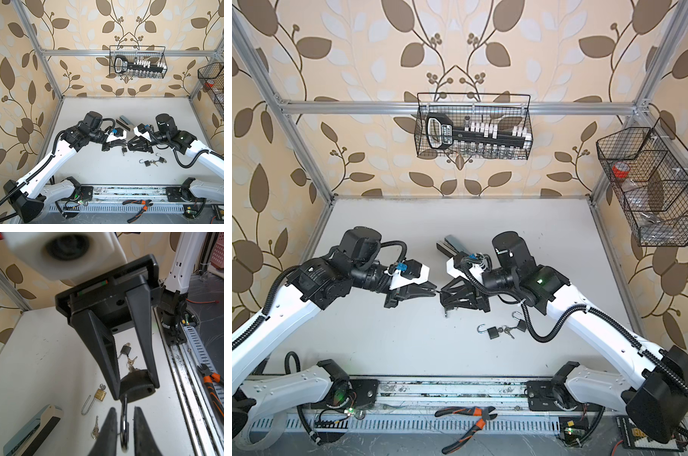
**Question:** sideways move needed to align with the black padlock at (137, 384)?
**Answer:** Right: 1.0 cm

**Question:** Along the line the hand is pointing, how far ahead of the fingertips does the brass padlock at (100, 394) lie?
**Answer:** Roughly 21.7 cm

**Question:** Are my fingertips within 10 cm of the loose key at (95, 426)?
**Answer:** No

**Question:** In the wrist camera, up or down from the end effector centerline, how far is the black padlock at (137, 384)?
**Answer:** Up: 1.1 cm

**Question:** does the gripper need to shift left to line up with the brass padlock at (100, 394)
**Answer:** Yes

**Question:** How far is the black padlock at (137, 384) from me, looking through this camera?
**Answer:** Roughly 10.7 cm

